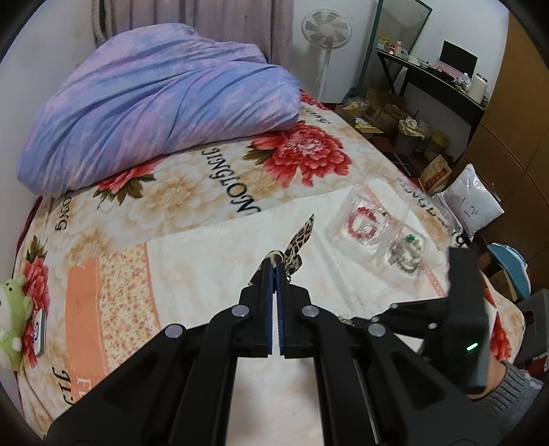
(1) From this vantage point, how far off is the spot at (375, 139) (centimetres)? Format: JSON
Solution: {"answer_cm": 145.1}
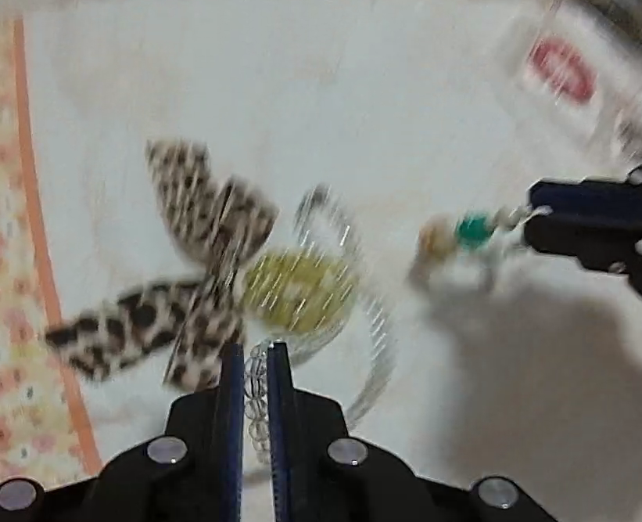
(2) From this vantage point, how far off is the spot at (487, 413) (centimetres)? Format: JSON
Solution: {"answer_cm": 19.5}
